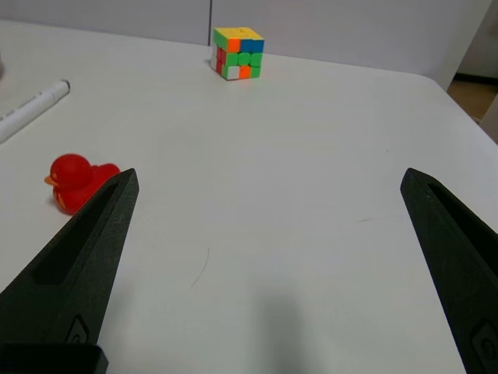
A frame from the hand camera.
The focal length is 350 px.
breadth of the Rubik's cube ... 0.072 meters
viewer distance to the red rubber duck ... 0.241 meters
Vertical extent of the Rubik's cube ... 0.057 meters
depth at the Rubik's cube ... 0.481 meters
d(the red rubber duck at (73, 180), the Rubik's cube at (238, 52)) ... 0.326 meters
